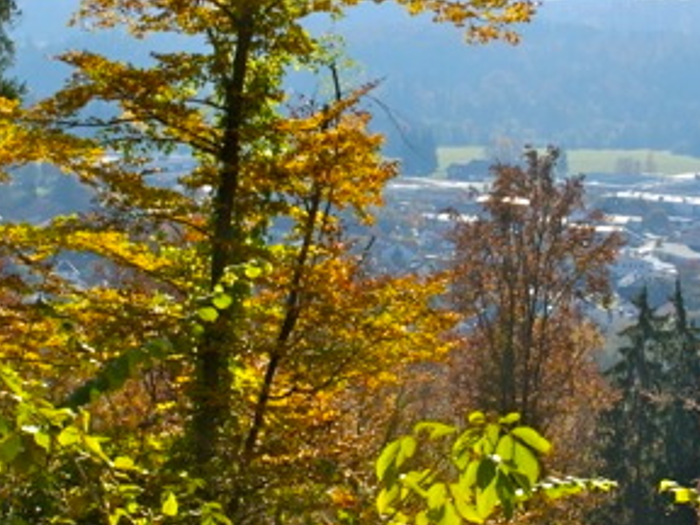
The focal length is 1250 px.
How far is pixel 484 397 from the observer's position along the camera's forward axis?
18.1 metres

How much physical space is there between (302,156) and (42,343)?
2.02 meters

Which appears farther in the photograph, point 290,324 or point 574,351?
point 574,351

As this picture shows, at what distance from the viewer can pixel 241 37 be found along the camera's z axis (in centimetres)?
837

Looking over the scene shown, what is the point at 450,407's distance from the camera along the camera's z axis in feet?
72.5

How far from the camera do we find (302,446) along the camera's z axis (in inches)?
330

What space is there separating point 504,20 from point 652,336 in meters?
21.6

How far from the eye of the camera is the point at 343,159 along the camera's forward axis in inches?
321

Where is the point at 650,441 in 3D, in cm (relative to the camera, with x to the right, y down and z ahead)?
(720, 427, 2988)

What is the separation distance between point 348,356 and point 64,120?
101 inches

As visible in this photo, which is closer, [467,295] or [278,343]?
[278,343]

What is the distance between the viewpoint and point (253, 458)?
7078mm

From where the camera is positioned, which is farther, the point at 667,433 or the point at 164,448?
the point at 667,433

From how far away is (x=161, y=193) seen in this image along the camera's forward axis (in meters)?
8.50

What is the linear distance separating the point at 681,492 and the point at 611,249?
1406 centimetres

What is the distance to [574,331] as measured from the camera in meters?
20.7

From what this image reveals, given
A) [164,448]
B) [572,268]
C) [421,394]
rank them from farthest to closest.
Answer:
[421,394] → [572,268] → [164,448]

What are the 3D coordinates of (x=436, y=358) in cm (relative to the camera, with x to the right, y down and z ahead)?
(59, 65, 856)

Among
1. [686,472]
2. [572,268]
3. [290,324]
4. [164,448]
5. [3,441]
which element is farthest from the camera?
[686,472]

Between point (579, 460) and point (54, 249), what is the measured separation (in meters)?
20.2

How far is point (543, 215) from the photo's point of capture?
17.7 meters

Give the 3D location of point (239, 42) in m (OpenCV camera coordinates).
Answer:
(-0.75, -1.49, 8.42)

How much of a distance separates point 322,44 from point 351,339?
6.69ft
